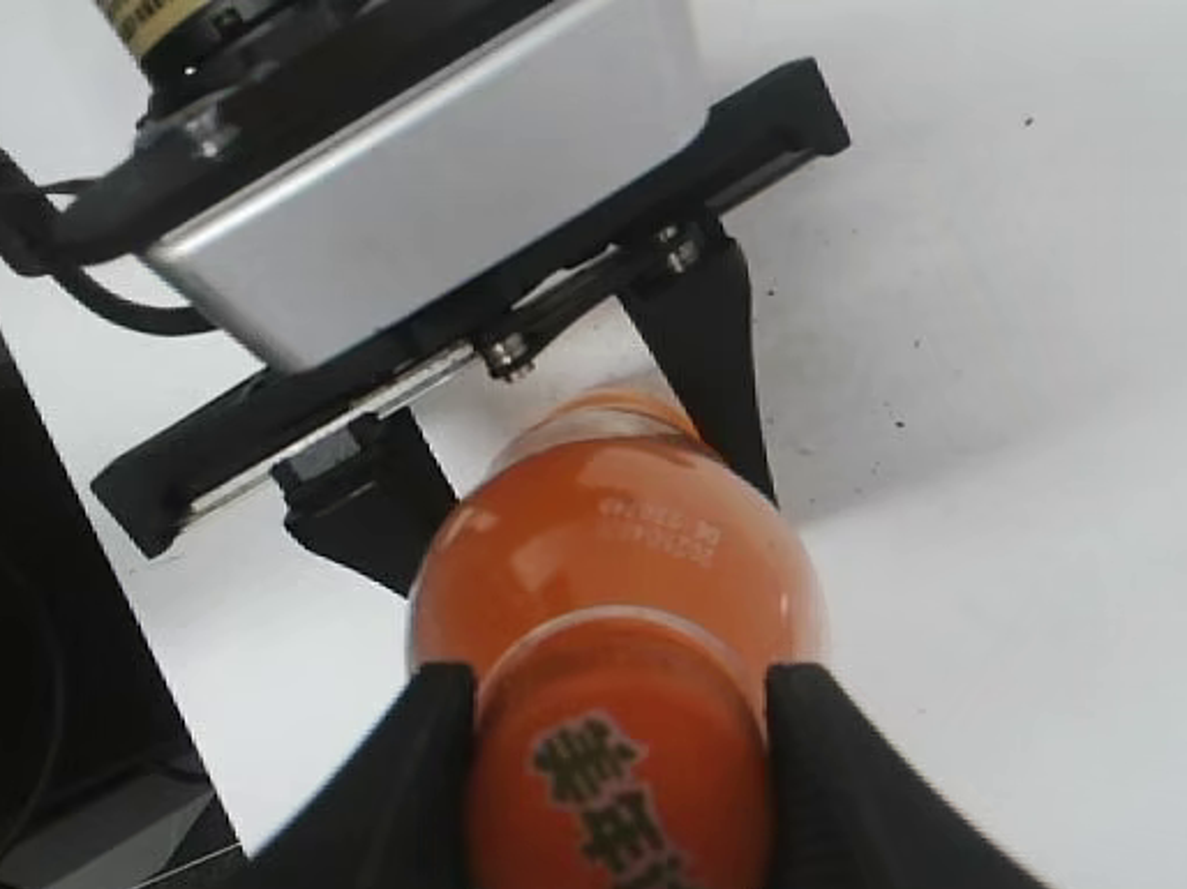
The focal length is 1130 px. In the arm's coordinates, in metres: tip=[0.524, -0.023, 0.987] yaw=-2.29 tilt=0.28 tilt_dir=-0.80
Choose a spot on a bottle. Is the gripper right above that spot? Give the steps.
Bottle: pixel (617, 587)
Where the gripper would land: (625, 750)
Offset right in the image: about 0.000 m
Offset up in the image: about 0.012 m
Image right, in the arm's axes = (cos(yaw), sin(yaw)) = (cos(-2.29), sin(-2.29)) = (-0.659, -0.752)
Image up, in the arm's axes = (-sin(yaw), cos(yaw)) = (0.752, -0.659)
Move = offset right * image right + offset up * image up = 0.000 * (-0.659, -0.752) + 0.012 * (0.752, -0.659) = (0.009, -0.008) m
Target = tip + move = (0.524, -0.023) + (0.009, -0.008) = (0.533, -0.031) m
Distance to move = sqrt(0.009^2 + (-0.008)^2) = 0.012 m
Lined up (within 0.02 m)? 0.012 < 0.02, so yes
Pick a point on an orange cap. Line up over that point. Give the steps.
Orange cap: pixel (617, 802)
Where the gripper would land: (625, 750)
Offset right in the image: about -0.001 m
Offset up in the image: about 0.002 m
Image right, in the arm's axes = (cos(yaw), sin(yaw)) = (cos(-2.29), sin(-2.29)) = (-0.659, -0.752)
Image up, in the arm's axes = (-sin(yaw), cos(yaw)) = (0.752, -0.659)
Move = offset right * image right + offset up * image up = -0.001 * (-0.659, -0.752) + 0.002 * (0.752, -0.659) = (0.002, -0.001) m
Target = tip + move = (0.524, -0.023) + (0.002, -0.001) = (0.526, -0.024) m
Distance to move = sqrt(0.002^2 + (-0.001)^2) = 0.002 m
Lined up to begin with (within 0.02 m)? 0.002 < 0.02, so yes
